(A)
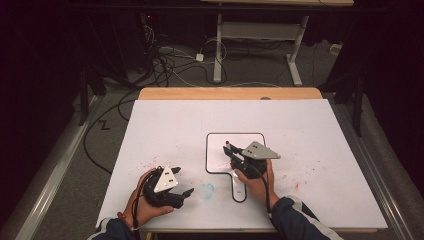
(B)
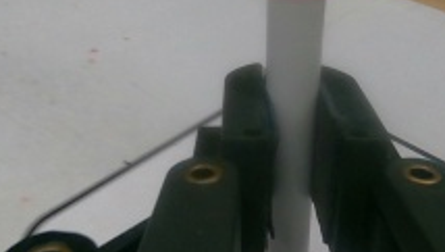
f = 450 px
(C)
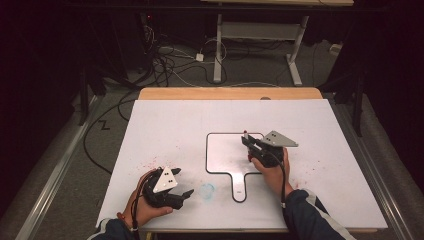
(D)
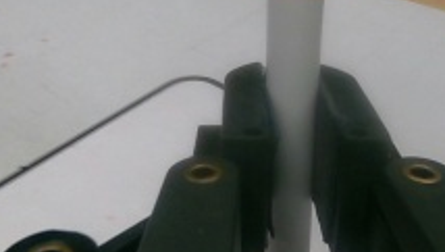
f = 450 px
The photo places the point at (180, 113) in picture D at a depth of 23 cm.
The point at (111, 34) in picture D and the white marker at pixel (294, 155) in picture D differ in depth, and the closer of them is the white marker at pixel (294, 155) in picture D.
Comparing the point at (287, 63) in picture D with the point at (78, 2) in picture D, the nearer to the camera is the point at (287, 63) in picture D.
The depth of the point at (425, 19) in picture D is 30 cm.
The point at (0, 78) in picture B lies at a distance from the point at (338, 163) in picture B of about 24 cm.
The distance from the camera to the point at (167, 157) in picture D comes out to 21 cm.
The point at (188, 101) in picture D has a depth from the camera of 24 cm.
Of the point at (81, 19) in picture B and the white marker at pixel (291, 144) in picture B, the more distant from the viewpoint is the point at (81, 19) in picture B.
